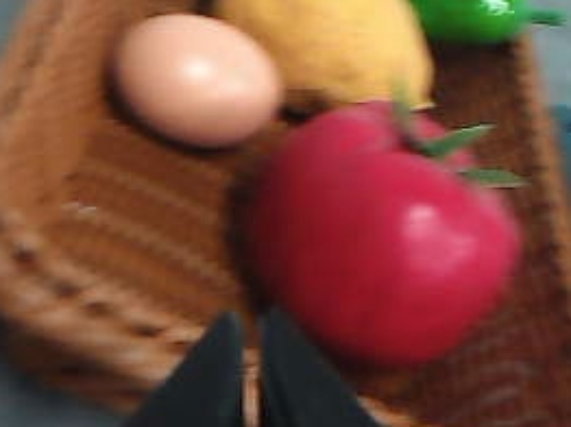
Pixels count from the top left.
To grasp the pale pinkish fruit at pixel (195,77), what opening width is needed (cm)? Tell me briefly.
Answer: That'd be about 6.1 cm.
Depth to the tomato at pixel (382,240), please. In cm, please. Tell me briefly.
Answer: I'd estimate 26.7 cm.
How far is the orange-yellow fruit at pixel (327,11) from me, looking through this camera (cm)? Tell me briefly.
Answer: It's 35.9 cm away.
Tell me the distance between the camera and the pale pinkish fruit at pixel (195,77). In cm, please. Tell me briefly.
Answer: Depth: 32.5 cm.
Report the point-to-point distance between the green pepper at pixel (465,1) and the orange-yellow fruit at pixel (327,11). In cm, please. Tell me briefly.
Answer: roughly 8.7 cm
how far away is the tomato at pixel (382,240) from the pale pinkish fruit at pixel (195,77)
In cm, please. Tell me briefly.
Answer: Roughly 9.2 cm in a straight line.
